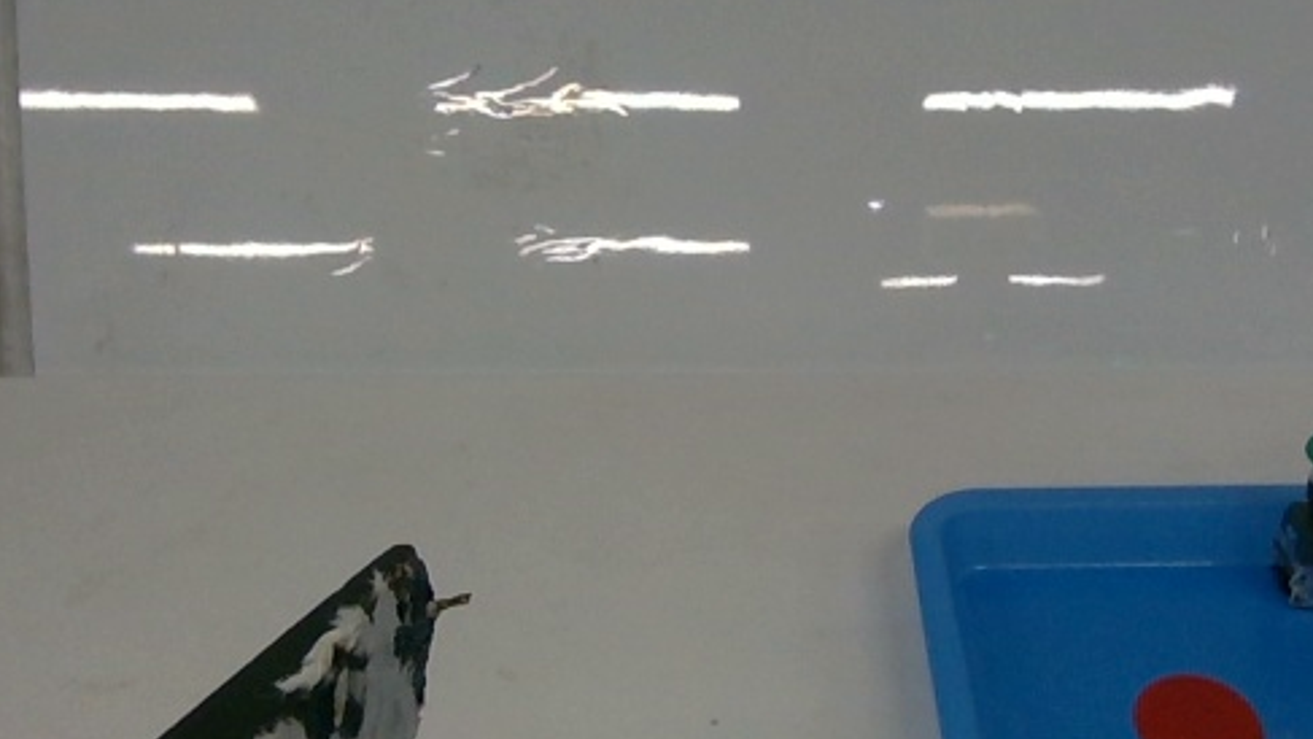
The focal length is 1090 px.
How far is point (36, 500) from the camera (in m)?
0.56
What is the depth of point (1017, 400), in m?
0.64
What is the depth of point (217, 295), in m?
0.67
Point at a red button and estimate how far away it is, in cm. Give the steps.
Position in the image: (1198, 726)
Opposite edges: (1136, 726), (1260, 726)
Apparent size = 1260 - 1136 = 124 px
True size ~ 3.7 cm
Depth = focal length * true size / apparent size = 1090 * 3.7 / 124 = 32.5 cm
